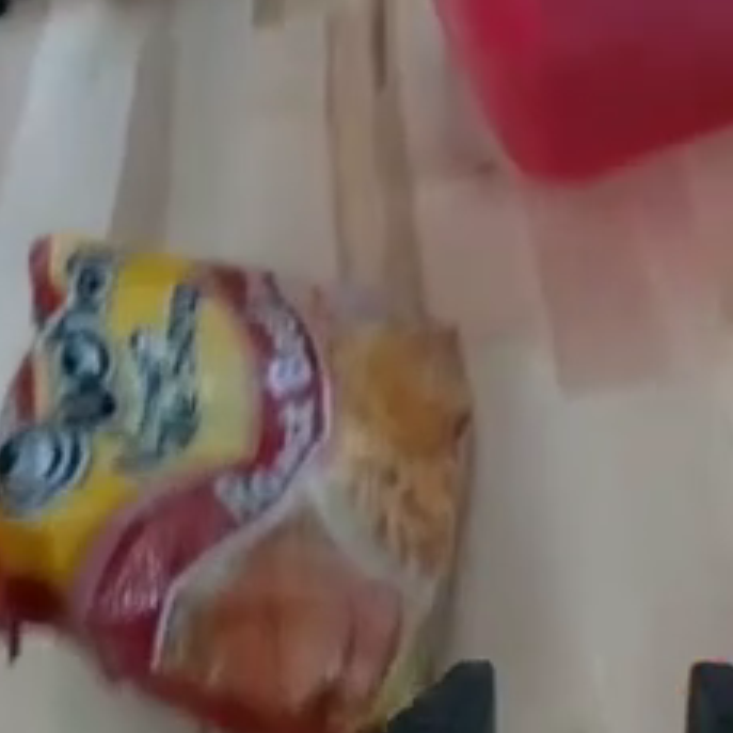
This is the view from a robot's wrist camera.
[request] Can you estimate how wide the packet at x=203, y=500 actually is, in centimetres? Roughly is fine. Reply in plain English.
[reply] To fit around the packet at x=203, y=500, the fingers should spread 10 cm.
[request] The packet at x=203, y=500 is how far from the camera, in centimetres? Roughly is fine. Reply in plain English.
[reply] Along the camera's viewing axis, the packet at x=203, y=500 is 20 cm out.
